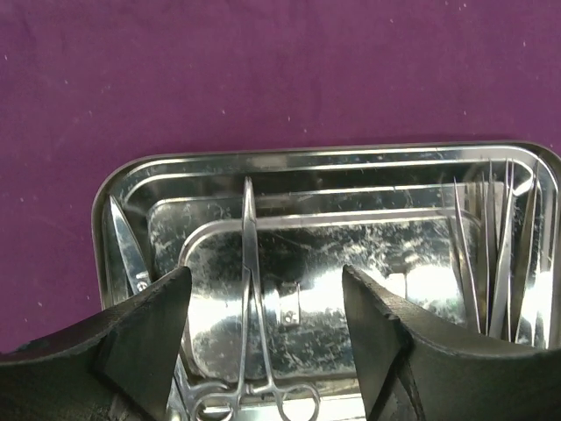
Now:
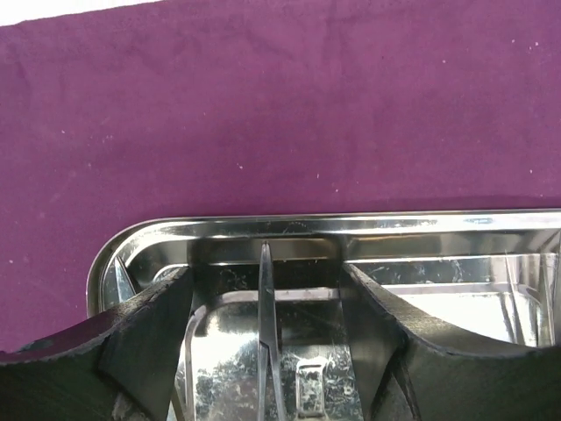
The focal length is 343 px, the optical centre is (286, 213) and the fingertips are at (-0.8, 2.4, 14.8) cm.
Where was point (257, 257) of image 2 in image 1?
[240, 192]
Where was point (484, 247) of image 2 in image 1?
[429, 178]
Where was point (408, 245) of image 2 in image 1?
[366, 177]
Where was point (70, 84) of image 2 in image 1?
[71, 40]
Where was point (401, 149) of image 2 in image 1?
[357, 96]
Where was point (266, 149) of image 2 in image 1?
[244, 96]
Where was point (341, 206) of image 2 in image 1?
[309, 144]
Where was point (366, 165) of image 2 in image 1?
[329, 109]
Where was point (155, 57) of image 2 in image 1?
[146, 15]
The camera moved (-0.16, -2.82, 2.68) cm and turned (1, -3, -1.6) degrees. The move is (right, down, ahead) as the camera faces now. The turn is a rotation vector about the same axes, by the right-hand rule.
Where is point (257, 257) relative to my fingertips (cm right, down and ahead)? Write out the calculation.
In image 1: (240, 192)
Lens distortion: small
With the camera's turn undone = (240, 192) rotated by (-1, 3, 1.6) degrees = (259, 197)
Disparity in y = 197 - 257 = -60 px
Pixels from centre = 197 - 213 = -16 px
Depth = (focal length * move down - pixels from centre * move ahead) / disparity = (343 * (-2.82) - (-16) * 2.68) / (-60) = (-967.26 - (-42.88)) / (-60) = -924.38 / (-60) = 15.4 cm
Right of the camera = (x - centre x) * depth / focal length = (257 - 286) * 15.4 / 343 = -1.3 cm
Down from the camera = (y - centre y) * depth / focal length = (257 - 213) * 15.4 / 343 = 2.0 cm
From the fingertips = (right, down, depth) - fingertips = (-1.3, 2.0, 15.4) - (-0.8, 2.4, 14.8) = (-0.5, -0.4, 0.6) cm
Between the fingers? maybe
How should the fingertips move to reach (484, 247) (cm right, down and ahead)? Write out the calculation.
In image 1: (429, 178)
Lens distortion: small
With the camera's turn undone = (429, 178) rotated by (-1, 3, 1.6) degrees = (451, 188)
Disparity in y = 188 - 247 = -59 px
Pixels from centre = 188 - 213 = -25 px
Depth = (focal length * move down - pixels from centre * move ahead) / disparity = (343 * (-2.82) - (-25) * 2.68) / (-59) = (-967.26 - (-67)) / (-59) = -900.26 / (-59) = 15.3 cm
Right of the camera = (x - centre x) * depth / focal length = (484 - 286) * 15.3 / 343 = 8.8 cm
Down from the camera = (y - centre y) * depth / focal length = (247 - 213) * 15.3 / 343 = 1.5 cm
From the fingertips = (right, down, depth) - fingertips = (8.8, 1.5, 15.3) - (-0.8, 2.4, 14.8) = (9.6, -0.9, 0.5) cm
Between the fingers? no
